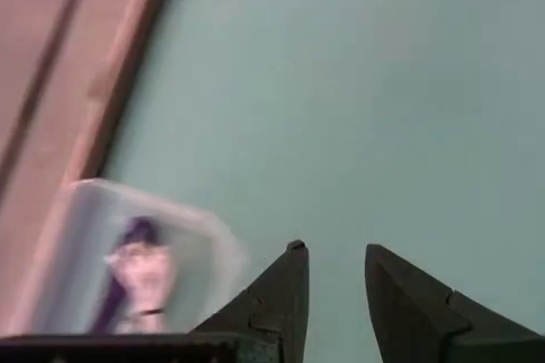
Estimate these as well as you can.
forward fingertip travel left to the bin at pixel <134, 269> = 8.0 inches
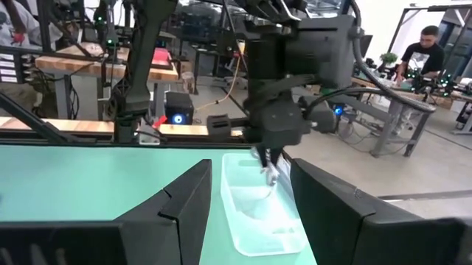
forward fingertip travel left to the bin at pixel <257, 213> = 10.3 inches
